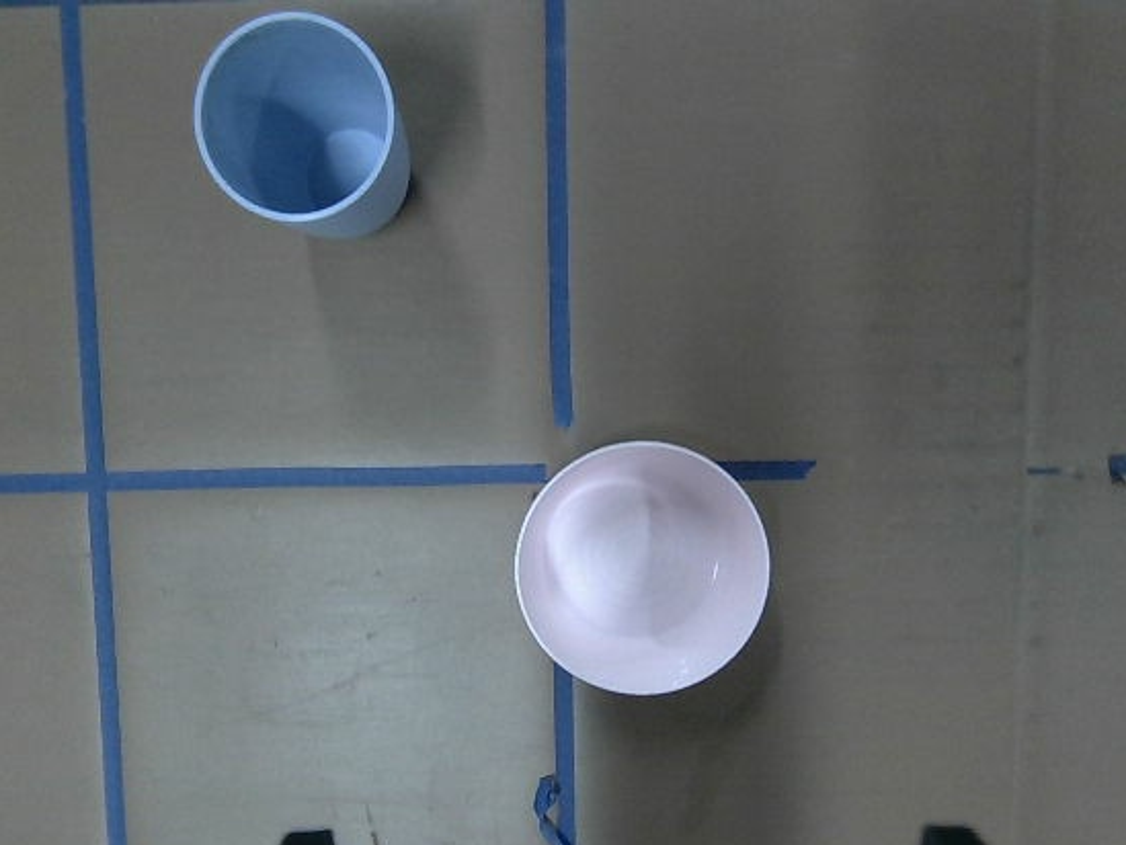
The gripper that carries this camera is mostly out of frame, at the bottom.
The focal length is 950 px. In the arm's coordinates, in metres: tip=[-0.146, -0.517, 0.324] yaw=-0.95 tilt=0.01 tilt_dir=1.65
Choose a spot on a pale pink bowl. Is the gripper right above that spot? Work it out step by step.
Pale pink bowl: at (640, 569)
Spot straight below the gripper: (592, 546)
Error right in the image ≈ 0.024 m
Error up in the image ≈ -0.012 m
Image right, in the arm's axes = (cos(yaw), sin(yaw)) = (cos(-0.95), sin(-0.95)) = (0.582, -0.813)
Image up, in the arm's axes = (-sin(yaw), cos(yaw)) = (0.813, 0.582)
Move = error right * image right + error up * image up = 0.024 * (0.582, -0.813) + (-0.012) * (0.813, 0.582) = (0.004, -0.026) m
Target = tip + move = (-0.146, -0.517) + (0.004, -0.026) = (-0.142, -0.543) m
Length of the move = sqrt(0.004^2 + (-0.026)^2) = 0.026 m
Lined up (within 0.02 m)? 0.026 >= 0.02, so no
